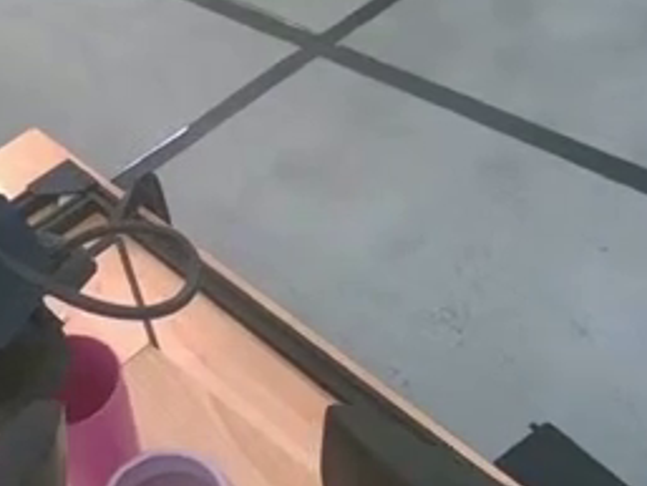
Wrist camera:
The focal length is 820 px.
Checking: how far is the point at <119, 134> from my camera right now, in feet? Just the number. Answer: 8.3
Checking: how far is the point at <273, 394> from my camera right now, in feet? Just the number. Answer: 2.4
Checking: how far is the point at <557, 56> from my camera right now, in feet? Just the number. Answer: 8.5
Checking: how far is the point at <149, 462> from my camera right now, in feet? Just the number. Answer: 1.6
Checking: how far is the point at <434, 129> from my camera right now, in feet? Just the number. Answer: 7.9
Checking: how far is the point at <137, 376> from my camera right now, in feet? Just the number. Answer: 2.4
